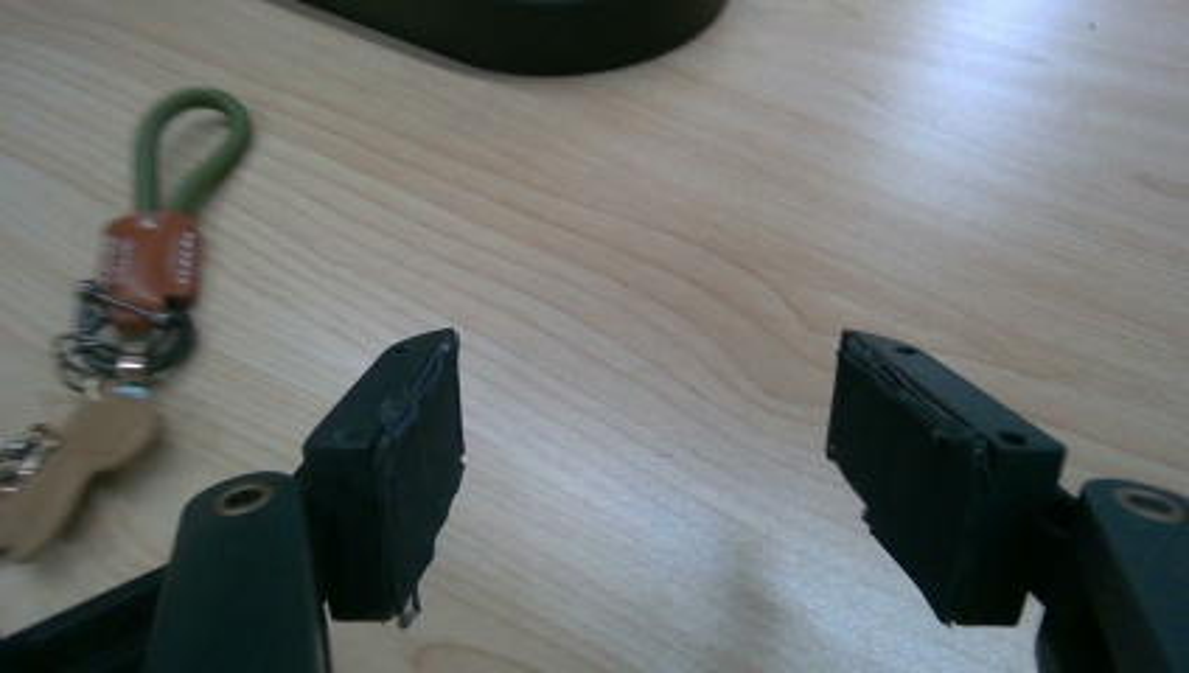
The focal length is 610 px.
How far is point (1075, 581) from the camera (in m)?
0.063
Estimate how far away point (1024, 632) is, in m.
0.113
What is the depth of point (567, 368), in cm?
16.7
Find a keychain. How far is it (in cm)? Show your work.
Location: (130, 343)
Edge pixels: (80, 309), (188, 355)
Span in the image = sqrt((188 - 80)^2 + (355 - 309)^2) = 117 px
Real span ≈ 3.3 cm
Depth = focal length * real span / span in the image = 610 * 3.3 / 117 = 17.2 cm
